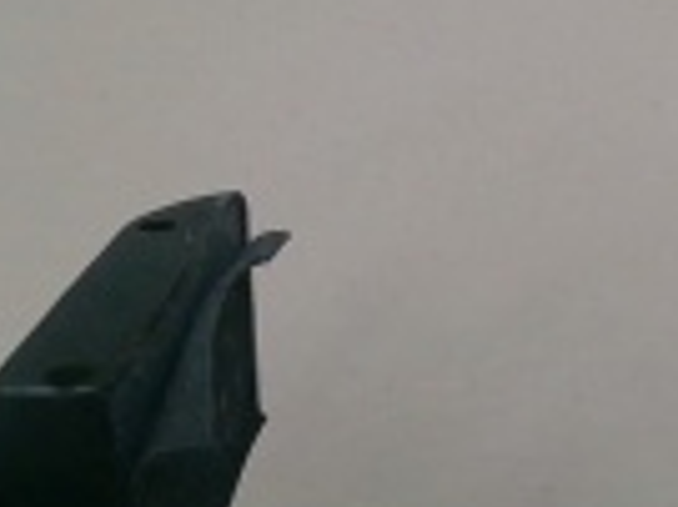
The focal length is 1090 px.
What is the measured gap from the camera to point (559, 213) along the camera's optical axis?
236mm

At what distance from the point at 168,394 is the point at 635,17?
0.209 m

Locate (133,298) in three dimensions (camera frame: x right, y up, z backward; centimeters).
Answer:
(-1.5, -0.3, -8.6)

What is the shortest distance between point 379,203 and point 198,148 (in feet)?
0.139

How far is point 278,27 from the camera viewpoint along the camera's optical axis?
26.4 cm

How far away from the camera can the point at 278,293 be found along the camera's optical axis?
228 millimetres

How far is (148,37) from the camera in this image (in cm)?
26.3

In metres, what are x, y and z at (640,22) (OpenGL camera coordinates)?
(0.074, 0.057, -0.260)

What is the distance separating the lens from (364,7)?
267 millimetres

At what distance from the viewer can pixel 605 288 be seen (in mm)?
226

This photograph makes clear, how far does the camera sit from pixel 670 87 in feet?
0.821

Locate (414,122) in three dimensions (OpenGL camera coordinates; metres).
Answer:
(0.018, 0.030, -0.249)

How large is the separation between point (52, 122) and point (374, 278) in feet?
0.265

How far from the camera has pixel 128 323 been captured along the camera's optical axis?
82 millimetres

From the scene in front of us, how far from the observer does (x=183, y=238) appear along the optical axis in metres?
0.096

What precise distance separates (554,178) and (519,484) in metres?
0.071

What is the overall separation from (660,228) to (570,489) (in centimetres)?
6.3

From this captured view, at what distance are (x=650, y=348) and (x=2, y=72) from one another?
158 mm
